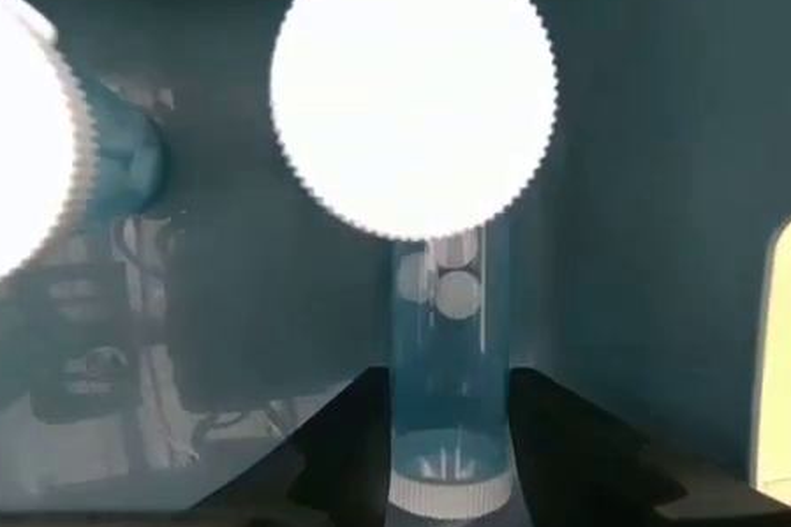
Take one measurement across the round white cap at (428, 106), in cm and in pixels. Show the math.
True span ≈ 2.5 cm
Edge pixels: (272, 106), (555, 106)
Span in pixels = 555 - 272 = 283 px
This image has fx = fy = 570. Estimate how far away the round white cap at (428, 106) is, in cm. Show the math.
Distance = focal length * true span / span in pixels = 570 * 2.5 / 283 = 5.0 cm
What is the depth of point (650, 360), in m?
0.091
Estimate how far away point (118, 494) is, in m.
0.113
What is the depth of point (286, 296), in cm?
11.2
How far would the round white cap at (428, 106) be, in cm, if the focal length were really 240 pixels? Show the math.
Distance = focal length * true span / span in pixels = 240 * 2.5 / 283 = 2.1 cm
